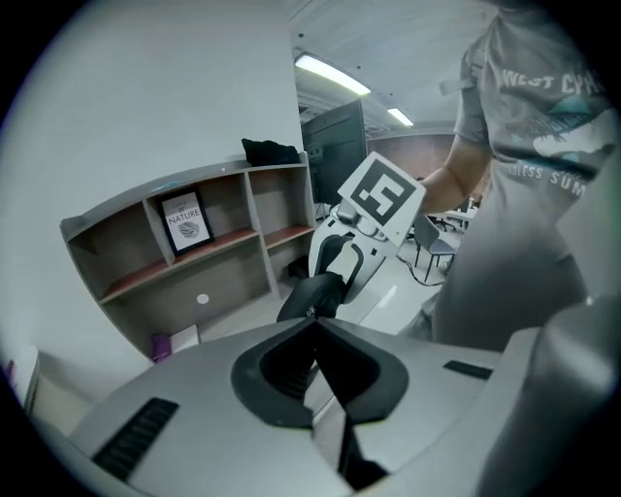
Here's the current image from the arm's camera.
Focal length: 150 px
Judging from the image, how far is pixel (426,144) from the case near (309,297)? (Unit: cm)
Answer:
My estimate is 549.1 centimeters.
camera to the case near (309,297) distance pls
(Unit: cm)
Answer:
Looks like 18.5 centimeters.
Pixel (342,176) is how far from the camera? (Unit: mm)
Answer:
Maybe 965 millimeters.
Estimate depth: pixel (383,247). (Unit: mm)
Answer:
Estimated at 171 millimeters.
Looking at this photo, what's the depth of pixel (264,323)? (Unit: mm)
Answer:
Around 537 millimeters.
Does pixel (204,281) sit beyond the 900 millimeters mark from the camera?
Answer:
no
